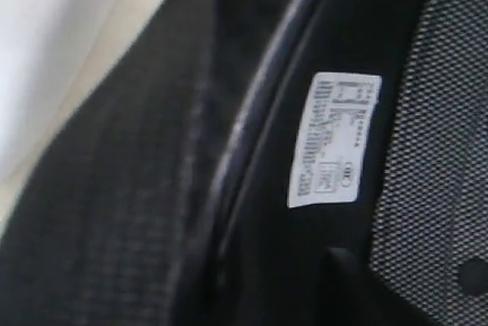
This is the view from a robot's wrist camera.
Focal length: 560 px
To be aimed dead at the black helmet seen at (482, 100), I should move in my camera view up.
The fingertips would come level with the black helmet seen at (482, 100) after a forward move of 6.6 centimeters.
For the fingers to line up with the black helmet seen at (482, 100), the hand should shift 9.0 centimeters to the right.
